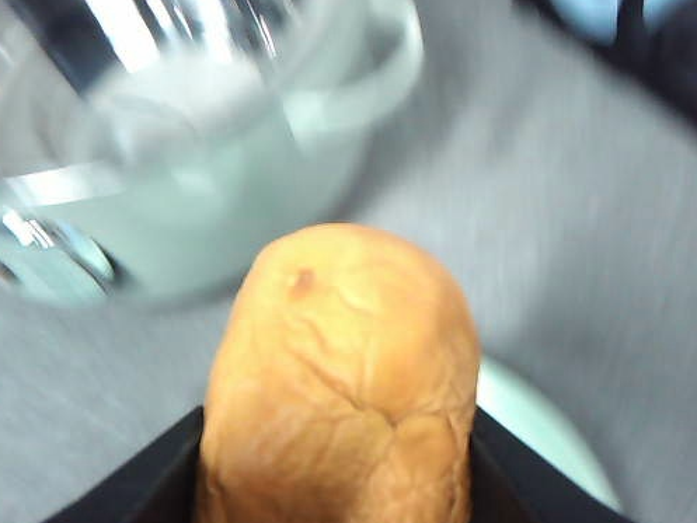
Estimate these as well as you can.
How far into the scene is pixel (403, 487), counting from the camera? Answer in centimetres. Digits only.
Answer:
9.8
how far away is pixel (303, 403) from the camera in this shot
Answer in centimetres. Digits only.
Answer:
10.0
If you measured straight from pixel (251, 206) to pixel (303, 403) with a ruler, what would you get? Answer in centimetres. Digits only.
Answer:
18.3
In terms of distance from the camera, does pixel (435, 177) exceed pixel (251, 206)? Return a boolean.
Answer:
true
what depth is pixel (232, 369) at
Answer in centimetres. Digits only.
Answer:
10.8
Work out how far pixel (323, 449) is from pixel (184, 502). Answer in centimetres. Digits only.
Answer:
2.4
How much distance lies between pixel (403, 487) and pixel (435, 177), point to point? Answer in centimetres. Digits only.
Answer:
28.4
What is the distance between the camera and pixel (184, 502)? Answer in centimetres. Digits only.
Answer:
9.9
